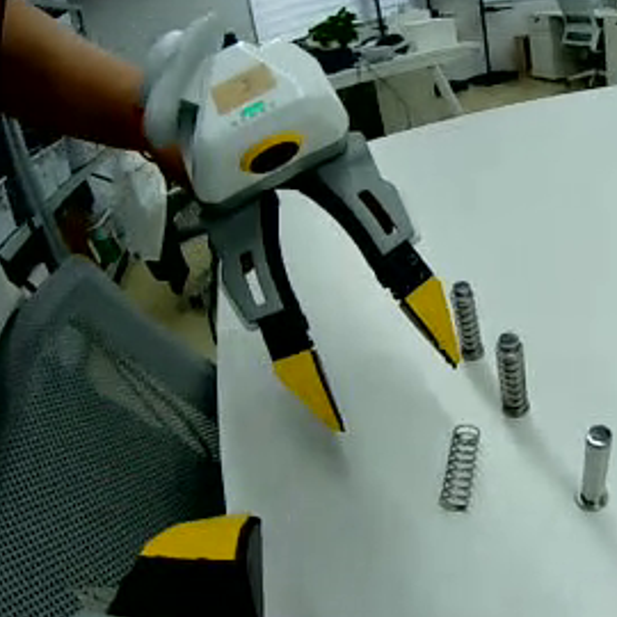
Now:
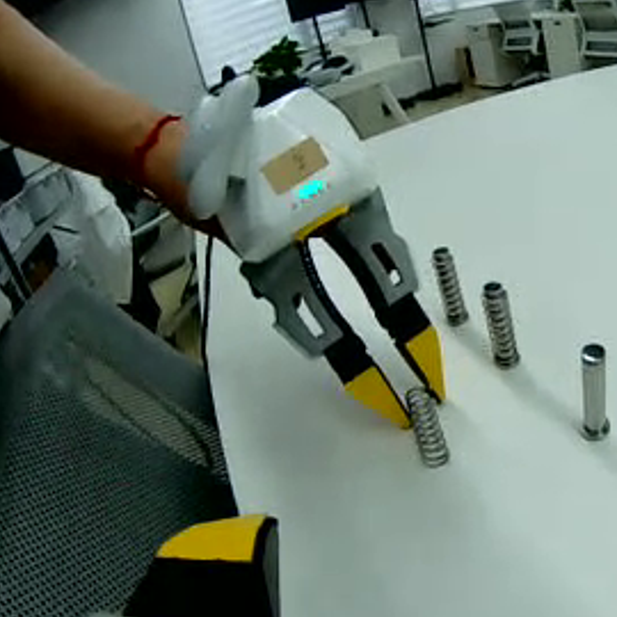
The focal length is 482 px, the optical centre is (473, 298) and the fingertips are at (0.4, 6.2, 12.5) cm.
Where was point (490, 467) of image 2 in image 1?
[483, 517]
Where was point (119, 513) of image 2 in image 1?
[111, 509]
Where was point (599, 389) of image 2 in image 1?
[601, 468]
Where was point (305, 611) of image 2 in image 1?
out of view
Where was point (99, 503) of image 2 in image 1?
[91, 499]
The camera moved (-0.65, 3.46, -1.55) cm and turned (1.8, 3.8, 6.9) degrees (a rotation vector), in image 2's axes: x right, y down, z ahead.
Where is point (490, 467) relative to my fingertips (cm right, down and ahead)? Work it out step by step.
In image 1: (483, 517)
Lens distortion: too large to triangulate
Depth by eye: about 24.9 cm
Right of the camera: about 0.9 cm
Down from the camera: about 9.1 cm
Offset = (right, down, depth) - fingertips = (0.9, 9.1, 24.9) - (0.4, 6.2, 12.5) = (0.5, 2.9, 12.4) cm
Between the fingers? no
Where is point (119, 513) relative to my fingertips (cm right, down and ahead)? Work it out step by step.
In image 1: (111, 509)
Lens distortion: too large to triangulate
Depth by eye: about 21.3 cm
Right of the camera: about -21.5 cm
Down from the camera: about 13.1 cm
Offset = (right, down, depth) - fingertips = (-21.5, 13.1, 21.3) - (0.4, 6.2, 12.5) = (-21.9, 6.9, 8.8) cm
Between the fingers? no
